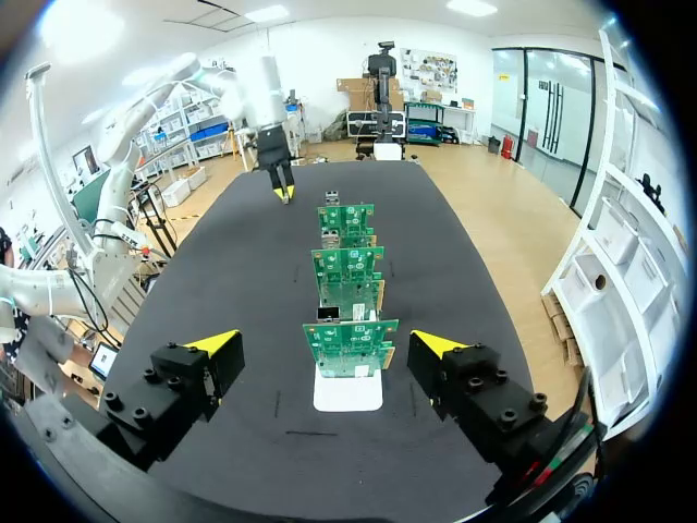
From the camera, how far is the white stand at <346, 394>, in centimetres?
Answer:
22.9 centimetres
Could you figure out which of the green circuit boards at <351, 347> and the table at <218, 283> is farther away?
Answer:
The table
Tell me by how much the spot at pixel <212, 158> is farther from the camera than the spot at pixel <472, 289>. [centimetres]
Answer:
378.9 centimetres
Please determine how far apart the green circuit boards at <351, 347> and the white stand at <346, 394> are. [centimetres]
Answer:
10.4 centimetres
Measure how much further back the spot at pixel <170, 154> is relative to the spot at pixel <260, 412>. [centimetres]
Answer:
361.3 centimetres
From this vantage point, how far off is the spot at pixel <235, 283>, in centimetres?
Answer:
38.4 centimetres
